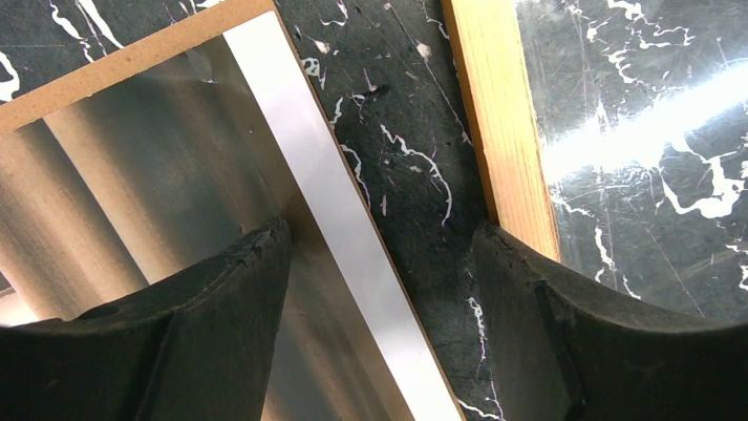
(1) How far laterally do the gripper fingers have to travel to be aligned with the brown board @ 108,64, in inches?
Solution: 3.3 inches left to line up with the brown board @ 108,64.
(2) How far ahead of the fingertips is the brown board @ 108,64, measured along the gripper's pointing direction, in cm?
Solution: 3.2 centimetres forward.
